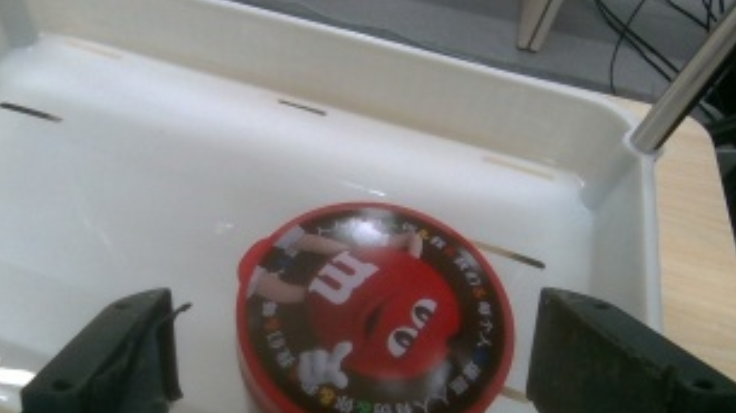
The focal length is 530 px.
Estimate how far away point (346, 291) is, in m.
0.12
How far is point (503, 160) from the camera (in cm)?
25.9
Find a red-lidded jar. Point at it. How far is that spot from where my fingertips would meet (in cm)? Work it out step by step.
Where the fingertips would meet: pixel (347, 315), depth ≈ 11.2 cm
Red-lidded jar: pixel (375, 315), depth ≈ 11.9 cm
Forward = object depth − fingertip depth = 11.9 − 11.2 = 0.7 cm
Right of the fingertips ≈ 0.7 cm
Down from the fingertips ≈ 0.0 cm
Total distance = √(forward² + right² + down²) = √(0.7² + 0.7² + 0.0²) = 1.0 cm
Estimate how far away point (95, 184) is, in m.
0.24
